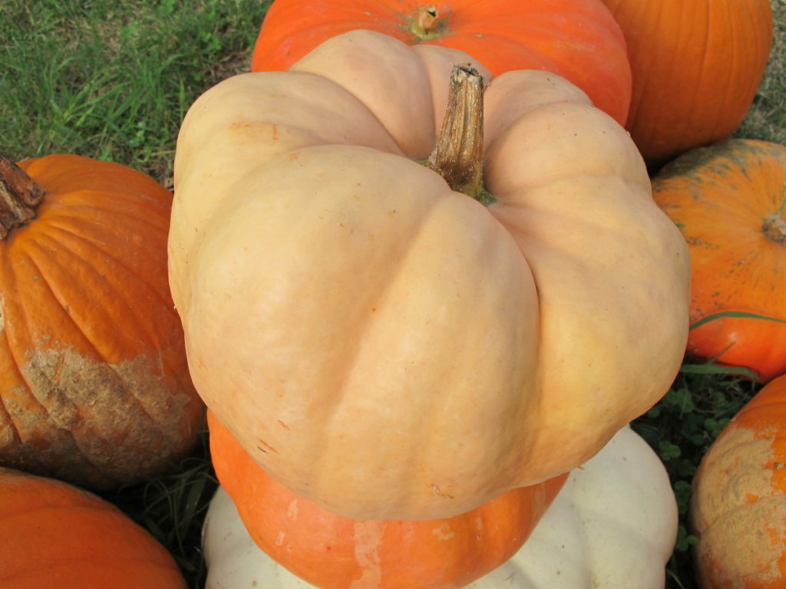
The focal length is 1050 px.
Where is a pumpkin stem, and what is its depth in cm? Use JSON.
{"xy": [462, 134], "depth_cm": 65.9}
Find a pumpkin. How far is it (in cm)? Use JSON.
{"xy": [417, 282], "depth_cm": 58.8}
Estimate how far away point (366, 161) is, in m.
0.612
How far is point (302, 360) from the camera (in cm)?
58.9
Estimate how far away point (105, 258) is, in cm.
84.8
